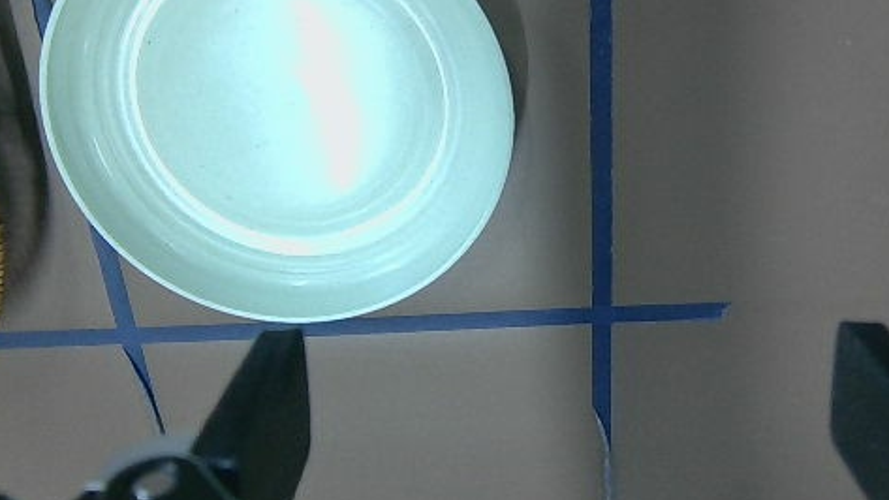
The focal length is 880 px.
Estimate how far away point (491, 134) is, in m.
0.378
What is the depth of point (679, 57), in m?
0.384
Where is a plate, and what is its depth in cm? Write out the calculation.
Position in the image: (275, 89)
Edge pixels: (42, 101), (512, 101)
Apparent size = 512 - 42 = 470 px
Actual size ≈ 19.6 cm
Distance from the camera = focal length * actual size / apparent size = 880 * 19.6 / 470 = 36.7 cm
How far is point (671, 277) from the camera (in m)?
0.429
